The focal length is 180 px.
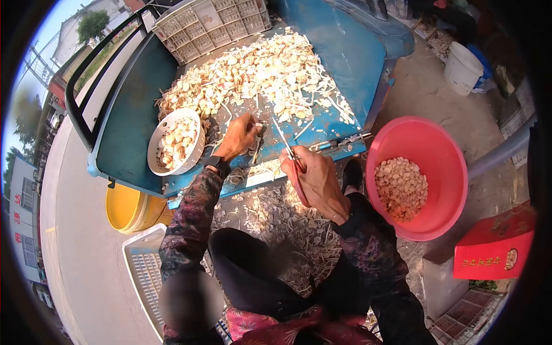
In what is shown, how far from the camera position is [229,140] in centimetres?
36.9

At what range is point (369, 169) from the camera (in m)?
0.413

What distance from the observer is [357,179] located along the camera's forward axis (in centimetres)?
70.3

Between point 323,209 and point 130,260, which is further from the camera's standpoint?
point 130,260

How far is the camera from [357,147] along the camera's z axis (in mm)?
405

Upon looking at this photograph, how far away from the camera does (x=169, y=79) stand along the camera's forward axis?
64.6cm

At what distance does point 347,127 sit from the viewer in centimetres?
40.6

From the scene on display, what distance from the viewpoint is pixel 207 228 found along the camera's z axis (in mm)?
304

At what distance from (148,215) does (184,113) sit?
40.8cm

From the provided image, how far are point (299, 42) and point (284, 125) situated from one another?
0.300 m

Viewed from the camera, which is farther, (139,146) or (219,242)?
(139,146)

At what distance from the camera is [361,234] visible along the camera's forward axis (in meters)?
0.238

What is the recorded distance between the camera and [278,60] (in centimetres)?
50.4

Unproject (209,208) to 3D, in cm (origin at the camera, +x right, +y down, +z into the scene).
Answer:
(-11.7, 7.8, 31.3)

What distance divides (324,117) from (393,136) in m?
0.399

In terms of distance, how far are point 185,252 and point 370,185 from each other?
0.433 meters

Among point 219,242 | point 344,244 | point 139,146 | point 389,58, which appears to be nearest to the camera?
point 389,58

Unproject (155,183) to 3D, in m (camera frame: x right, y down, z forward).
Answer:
(-0.348, 0.051, 0.448)

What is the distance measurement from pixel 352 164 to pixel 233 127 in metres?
0.572

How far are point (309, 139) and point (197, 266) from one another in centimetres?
36.5

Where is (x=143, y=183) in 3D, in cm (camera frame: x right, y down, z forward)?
(-36.4, 4.8, 40.4)

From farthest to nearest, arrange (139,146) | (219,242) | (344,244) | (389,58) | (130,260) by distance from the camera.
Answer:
(130,260), (139,146), (219,242), (344,244), (389,58)
